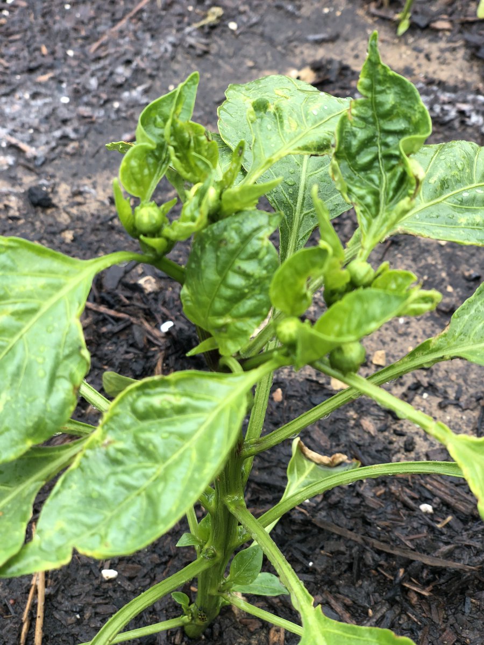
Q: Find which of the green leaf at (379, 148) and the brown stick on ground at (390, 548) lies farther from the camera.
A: brown stick on ground
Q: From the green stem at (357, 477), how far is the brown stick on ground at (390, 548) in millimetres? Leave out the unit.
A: 118
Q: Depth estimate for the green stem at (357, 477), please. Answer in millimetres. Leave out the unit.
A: 316
